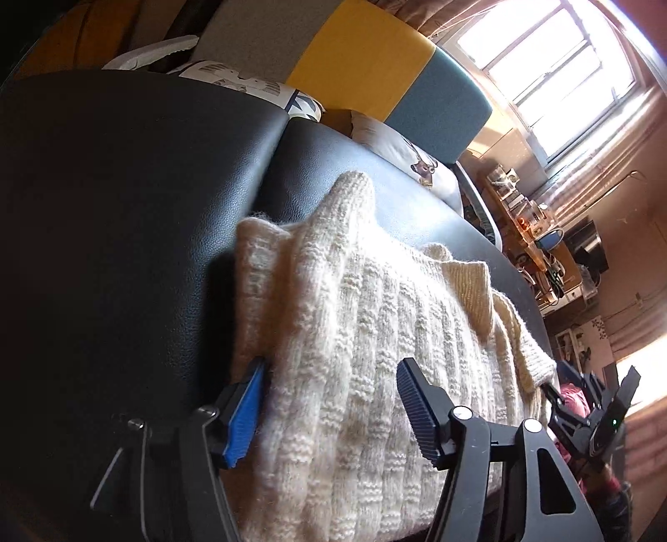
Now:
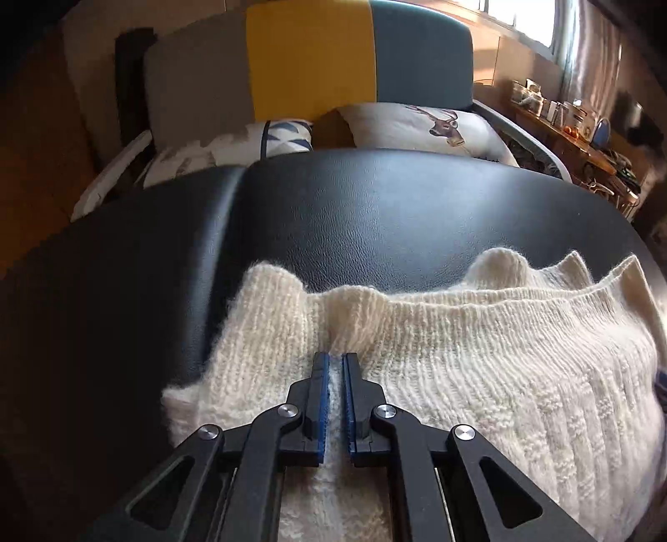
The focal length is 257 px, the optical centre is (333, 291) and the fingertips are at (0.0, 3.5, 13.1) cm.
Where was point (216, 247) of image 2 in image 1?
[261, 160]
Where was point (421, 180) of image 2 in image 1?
[402, 194]
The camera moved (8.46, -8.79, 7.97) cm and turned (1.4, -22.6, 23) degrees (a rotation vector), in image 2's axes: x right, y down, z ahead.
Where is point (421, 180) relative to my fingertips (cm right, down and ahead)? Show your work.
Same point in image 1: (402, 194)
Lens distortion: too large to triangulate
Depth ≈ 25.2 cm
Right of the camera ≈ 9.7 cm
Down from the camera ≈ -12.2 cm
From the fingertips = (right, down, depth) − fingertips = (9.7, -12.2, 25.2) − (0.0, 3.5, 13.1) = (9.7, -15.7, 12.1) cm
Would the fingertips close on that exact spot? no
